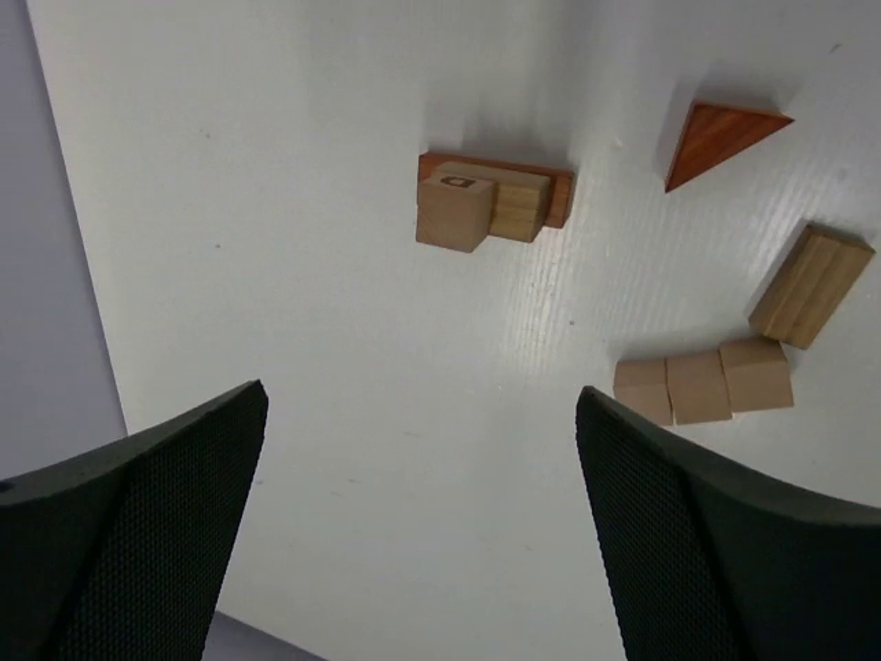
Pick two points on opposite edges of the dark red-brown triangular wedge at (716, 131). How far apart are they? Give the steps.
Actual size ≈ 3.0 cm
Endpoints: (699, 100), (730, 157)
Size in pixels = sqrt((730 - 699)^2 + (157 - 100)^2) = 65 px
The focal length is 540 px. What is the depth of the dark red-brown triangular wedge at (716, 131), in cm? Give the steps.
Depth = focal length * actual size / size in pixels = 540 * 3.0 / 65 = 24.9 cm
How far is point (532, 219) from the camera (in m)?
0.279
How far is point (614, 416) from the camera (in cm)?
11.9
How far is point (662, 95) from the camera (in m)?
0.272
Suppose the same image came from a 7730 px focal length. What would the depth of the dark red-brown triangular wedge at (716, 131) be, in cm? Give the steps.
Depth = focal length * actual size / size in pixels = 7730 * 3.0 / 65 = 356.8 cm
